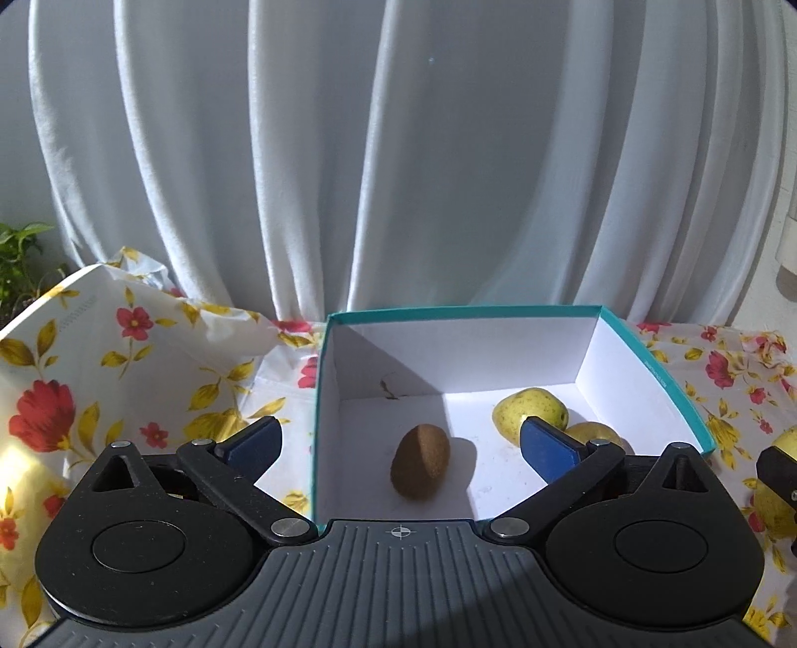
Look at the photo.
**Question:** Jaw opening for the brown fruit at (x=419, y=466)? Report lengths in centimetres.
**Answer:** 4.4

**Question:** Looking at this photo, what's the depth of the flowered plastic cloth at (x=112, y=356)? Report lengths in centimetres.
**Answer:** 29.5

